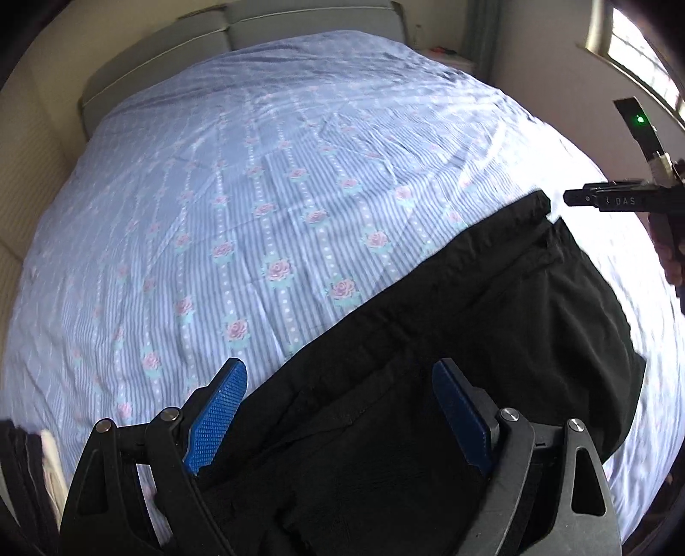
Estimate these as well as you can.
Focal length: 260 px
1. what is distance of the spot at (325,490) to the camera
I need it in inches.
5.7 inches
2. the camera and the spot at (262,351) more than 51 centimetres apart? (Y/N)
N
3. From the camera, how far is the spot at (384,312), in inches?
8.3 inches
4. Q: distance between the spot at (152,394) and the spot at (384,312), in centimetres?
23.3 centimetres
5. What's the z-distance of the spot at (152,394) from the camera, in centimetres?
19.4 centimetres
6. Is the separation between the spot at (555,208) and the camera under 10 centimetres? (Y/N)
N
